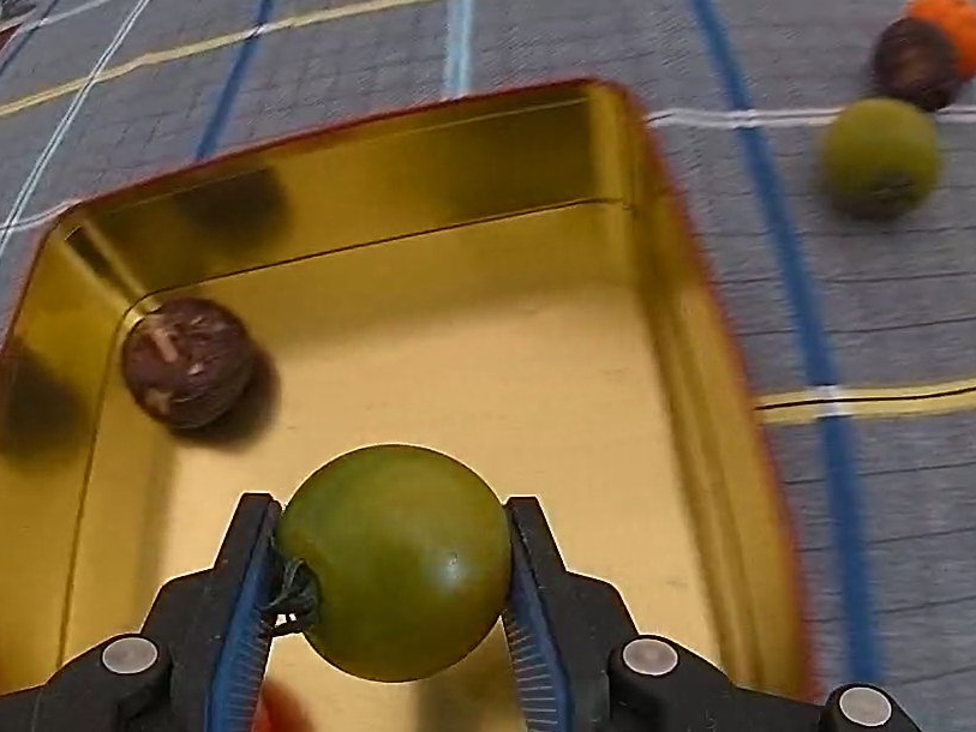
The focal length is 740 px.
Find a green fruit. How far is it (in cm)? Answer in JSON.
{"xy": [393, 559], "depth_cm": 9.6}
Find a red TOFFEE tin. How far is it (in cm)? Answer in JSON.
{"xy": [503, 279], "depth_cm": 20.8}
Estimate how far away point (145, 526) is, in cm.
19.7
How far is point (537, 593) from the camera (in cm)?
9.0
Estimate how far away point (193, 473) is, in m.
0.202
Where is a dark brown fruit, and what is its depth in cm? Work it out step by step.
Location: (185, 361)
Edges: (143, 406), (234, 314)
Span in pixels = √((234 − 143)² + (406 − 314)²) = 129 px
Real span ≈ 3.7 cm
Distance = focal length × real span / span in pixels = 740 × 3.7 / 129 = 21.2 cm
